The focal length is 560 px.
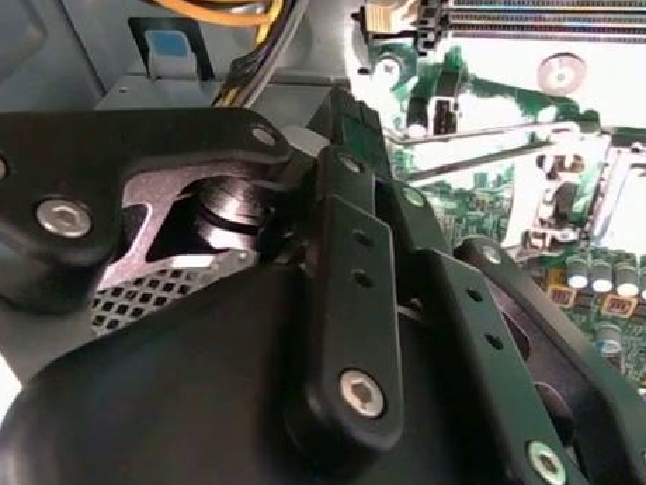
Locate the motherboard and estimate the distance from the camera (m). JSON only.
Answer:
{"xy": [524, 145], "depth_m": 0.156}

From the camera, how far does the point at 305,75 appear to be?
17.3 cm

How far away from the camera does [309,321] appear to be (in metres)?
0.078

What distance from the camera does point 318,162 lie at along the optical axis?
12.6cm

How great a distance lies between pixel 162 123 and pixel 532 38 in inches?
3.47

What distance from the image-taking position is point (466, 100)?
0.156 meters

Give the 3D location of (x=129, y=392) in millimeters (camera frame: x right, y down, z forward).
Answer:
(-23, 18, 63)

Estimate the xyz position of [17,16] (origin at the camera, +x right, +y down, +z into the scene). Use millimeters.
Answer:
(-93, -69, 166)

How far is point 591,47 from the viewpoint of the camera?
135 mm

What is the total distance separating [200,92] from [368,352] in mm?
135

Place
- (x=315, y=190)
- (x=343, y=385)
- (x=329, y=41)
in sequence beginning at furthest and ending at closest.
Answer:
(x=329, y=41) → (x=315, y=190) → (x=343, y=385)

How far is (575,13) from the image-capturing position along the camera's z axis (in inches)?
4.93

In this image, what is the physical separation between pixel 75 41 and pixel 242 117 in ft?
0.356

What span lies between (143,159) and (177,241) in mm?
27

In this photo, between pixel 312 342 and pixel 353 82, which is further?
pixel 353 82

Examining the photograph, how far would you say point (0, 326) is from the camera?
0.233ft

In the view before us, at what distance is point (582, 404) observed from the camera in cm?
10.3
